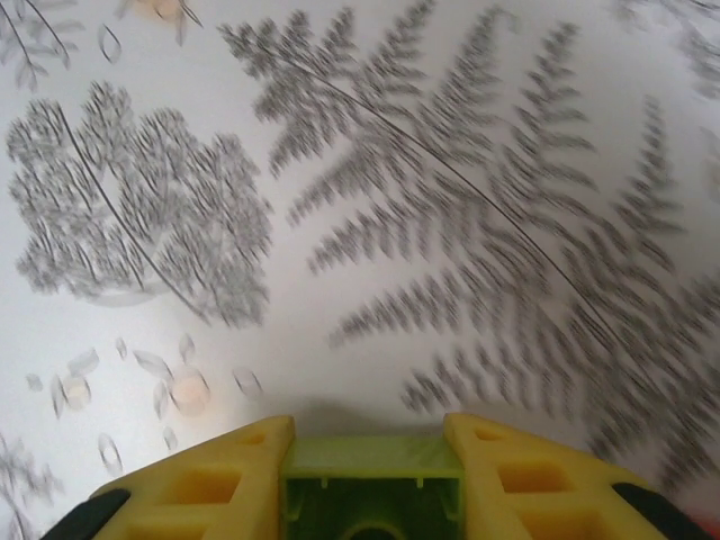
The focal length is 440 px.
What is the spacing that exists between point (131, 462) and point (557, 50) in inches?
5.71

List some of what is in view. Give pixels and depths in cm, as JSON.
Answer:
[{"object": "lime green lego", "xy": [371, 495], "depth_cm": 8.1}]

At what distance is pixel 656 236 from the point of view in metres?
0.108

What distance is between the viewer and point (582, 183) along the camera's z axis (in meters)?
0.109

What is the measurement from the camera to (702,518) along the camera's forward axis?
0.102m

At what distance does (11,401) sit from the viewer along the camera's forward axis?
0.100 metres

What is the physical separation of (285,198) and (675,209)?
98 millimetres

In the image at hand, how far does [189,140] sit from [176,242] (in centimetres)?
2.6

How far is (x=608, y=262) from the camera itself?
0.107 metres

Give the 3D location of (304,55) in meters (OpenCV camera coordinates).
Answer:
(-0.015, -0.054, 0.111)

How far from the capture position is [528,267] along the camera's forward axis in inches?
4.20

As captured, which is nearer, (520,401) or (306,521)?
(306,521)

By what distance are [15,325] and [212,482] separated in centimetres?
6.8

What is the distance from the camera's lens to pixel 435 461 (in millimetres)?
80

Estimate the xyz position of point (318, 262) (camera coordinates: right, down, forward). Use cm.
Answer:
(-1.1, -0.2, 10.5)

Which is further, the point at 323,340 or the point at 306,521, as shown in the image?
the point at 323,340

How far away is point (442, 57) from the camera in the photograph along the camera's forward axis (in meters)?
0.112
